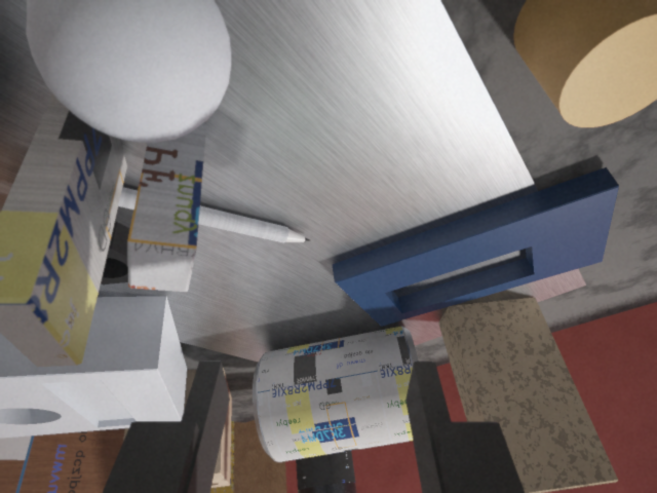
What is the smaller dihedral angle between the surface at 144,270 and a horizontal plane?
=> 0 deg.
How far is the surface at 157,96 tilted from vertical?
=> 67 deg.
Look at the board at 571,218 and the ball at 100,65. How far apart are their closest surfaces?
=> 4.7 inches.
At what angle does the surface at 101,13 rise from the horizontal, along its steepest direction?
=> 50 deg.
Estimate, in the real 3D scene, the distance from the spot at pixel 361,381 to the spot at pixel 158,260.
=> 7.1 inches.
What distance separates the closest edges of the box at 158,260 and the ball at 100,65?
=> 0.5 inches.
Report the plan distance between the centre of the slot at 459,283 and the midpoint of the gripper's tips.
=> 4.1 inches.
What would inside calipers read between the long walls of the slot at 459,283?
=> 1.3 inches.
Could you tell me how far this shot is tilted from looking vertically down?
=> 56 deg.
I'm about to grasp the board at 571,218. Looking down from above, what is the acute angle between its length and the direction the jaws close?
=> 26 deg.
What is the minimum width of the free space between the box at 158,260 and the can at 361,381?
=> 6.2 inches.
